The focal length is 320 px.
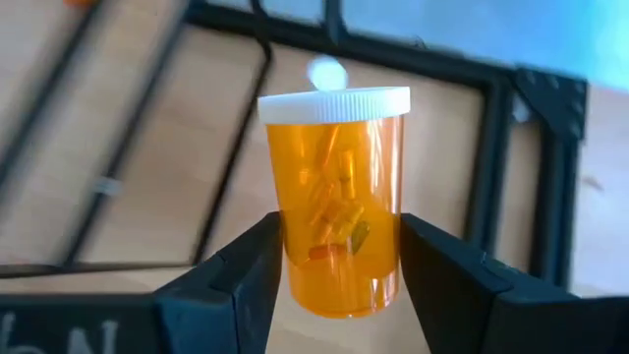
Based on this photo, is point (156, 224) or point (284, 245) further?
point (156, 224)

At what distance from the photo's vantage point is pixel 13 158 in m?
0.292

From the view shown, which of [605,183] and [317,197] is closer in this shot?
[317,197]

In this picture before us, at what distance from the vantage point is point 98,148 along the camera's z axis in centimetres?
29.0

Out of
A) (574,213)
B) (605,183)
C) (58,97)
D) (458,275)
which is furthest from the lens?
(58,97)

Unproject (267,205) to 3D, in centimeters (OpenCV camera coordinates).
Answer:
(-3.8, 2.6, 26.6)

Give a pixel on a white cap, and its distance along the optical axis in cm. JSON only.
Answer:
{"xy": [336, 106], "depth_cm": 8.0}

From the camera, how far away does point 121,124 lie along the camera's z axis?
29.8 centimetres

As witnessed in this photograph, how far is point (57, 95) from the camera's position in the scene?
311 mm

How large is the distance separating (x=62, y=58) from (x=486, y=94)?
42.7 centimetres

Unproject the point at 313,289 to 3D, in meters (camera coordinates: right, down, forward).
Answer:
(0.000, 0.036, 0.098)

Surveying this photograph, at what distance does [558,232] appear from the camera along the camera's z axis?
23.9 centimetres

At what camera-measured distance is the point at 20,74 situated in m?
0.321

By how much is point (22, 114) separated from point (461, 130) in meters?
0.421

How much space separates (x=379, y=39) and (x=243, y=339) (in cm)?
28.7

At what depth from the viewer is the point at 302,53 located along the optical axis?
0.307m

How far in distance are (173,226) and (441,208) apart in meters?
0.226

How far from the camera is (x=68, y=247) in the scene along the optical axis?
26.4 centimetres
